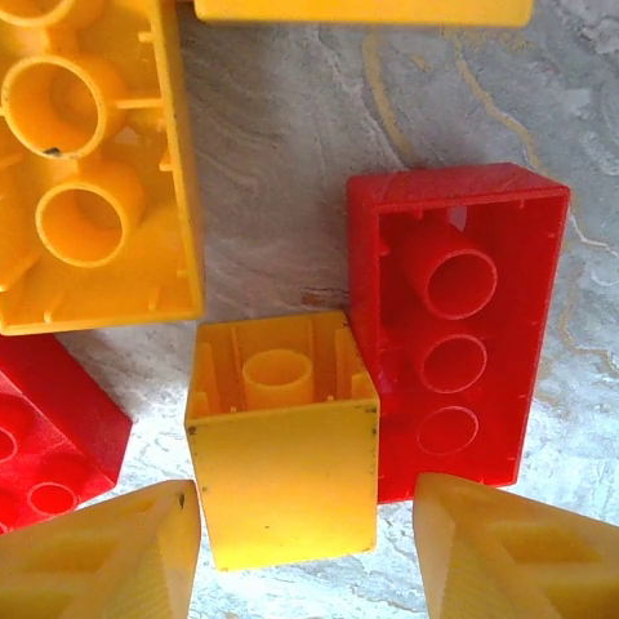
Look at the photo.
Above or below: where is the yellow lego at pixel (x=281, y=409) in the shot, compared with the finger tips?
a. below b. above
b

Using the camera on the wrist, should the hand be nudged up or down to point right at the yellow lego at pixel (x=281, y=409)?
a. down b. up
b

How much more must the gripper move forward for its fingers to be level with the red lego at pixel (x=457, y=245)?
0.9 cm

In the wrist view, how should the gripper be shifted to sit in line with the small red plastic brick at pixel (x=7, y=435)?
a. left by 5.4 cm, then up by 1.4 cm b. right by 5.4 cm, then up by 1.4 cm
a

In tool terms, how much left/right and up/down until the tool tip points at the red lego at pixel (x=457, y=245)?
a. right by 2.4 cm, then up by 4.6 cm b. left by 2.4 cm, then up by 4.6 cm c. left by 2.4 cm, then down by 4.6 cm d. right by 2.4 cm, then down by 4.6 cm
a

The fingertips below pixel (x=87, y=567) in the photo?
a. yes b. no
b

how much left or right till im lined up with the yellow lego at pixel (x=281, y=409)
left by 0.4 cm

